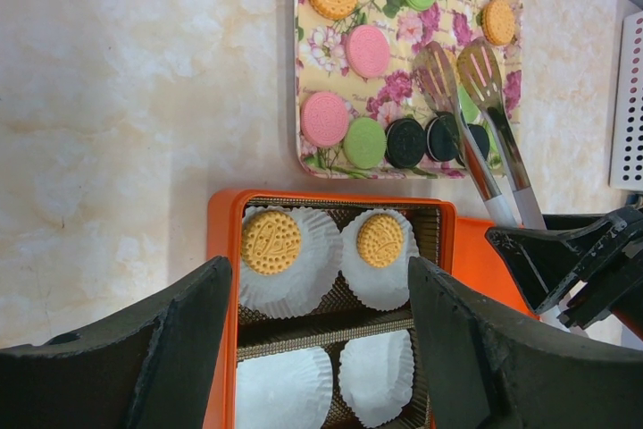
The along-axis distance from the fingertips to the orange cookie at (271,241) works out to 0.09 meters.
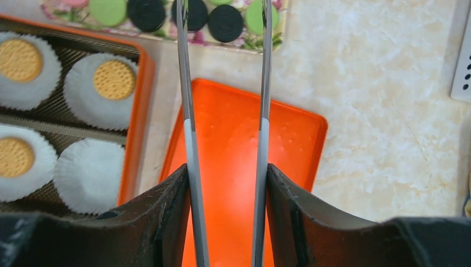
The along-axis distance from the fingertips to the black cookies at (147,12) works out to 0.22 meters.
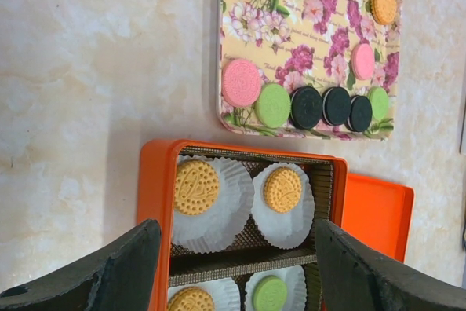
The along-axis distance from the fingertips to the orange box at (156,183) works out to 0.08 meters.
